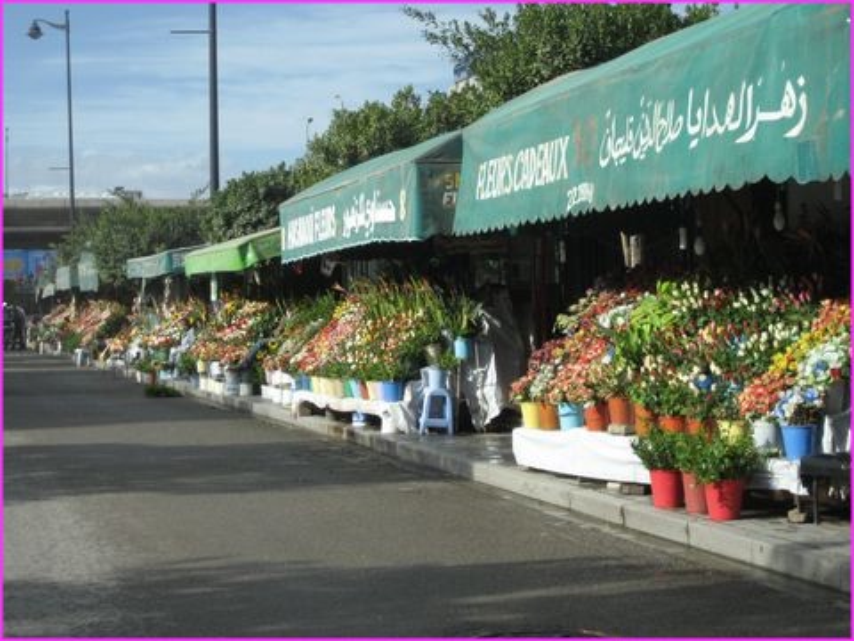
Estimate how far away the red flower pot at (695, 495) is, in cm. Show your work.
Edges: (691, 473), (696, 514)
Actual size ≈ 28.4 cm
Size in pixels = √((696 - 691)² + (514 - 473)²) = 41 px
Focal length ≈ 1400 px
Depth = focal length × actual size / size in pixels = 1400 × 28.4 / 41 = 969.8 cm
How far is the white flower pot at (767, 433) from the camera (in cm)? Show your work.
Edges: (765, 419), (765, 452)
Actual size ≈ 22.7 cm
Size in pixels = 452 - 419 = 33 px
Depth = focal length × actual size / size in pixels = 1400 × 22.7 / 33 = 963.0 cm
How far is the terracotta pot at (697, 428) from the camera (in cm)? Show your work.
Edges: (685, 426), (713, 428)
Actual size ≈ 20.7 cm
Size in pixels = √((713 - 685)² + (428 - 426)²) = 28 px
Depth = focal length × actual size / size in pixels = 1400 × 20.7 / 28 = 1035.0 cm
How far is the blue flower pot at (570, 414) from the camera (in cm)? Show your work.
Edges: (569, 402), (569, 430)
Actual size ≈ 23.8 cm
Size in pixels = 430 - 402 = 28 px
Depth = focal length × actual size / size in pixels = 1400 × 23.8 / 28 = 1190.0 cm
